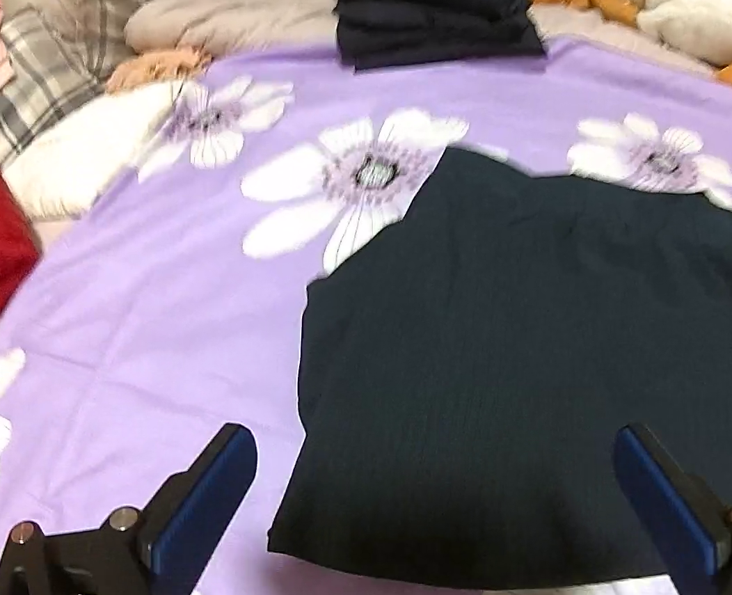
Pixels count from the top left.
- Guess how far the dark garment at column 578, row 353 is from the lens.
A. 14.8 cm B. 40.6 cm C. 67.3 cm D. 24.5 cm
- D
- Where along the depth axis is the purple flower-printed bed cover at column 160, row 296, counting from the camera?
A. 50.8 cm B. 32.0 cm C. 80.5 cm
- B
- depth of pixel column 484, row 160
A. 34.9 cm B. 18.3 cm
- A
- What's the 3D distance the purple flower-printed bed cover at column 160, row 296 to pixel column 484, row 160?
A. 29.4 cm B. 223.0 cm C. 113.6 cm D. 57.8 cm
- A
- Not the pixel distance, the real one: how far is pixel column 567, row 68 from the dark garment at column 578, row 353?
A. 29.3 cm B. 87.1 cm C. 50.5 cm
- C
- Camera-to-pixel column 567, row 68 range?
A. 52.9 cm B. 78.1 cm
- A
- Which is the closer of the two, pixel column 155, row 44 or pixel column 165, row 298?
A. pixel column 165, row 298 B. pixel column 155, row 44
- A
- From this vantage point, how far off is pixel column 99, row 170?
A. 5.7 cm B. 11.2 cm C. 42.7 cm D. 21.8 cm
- C
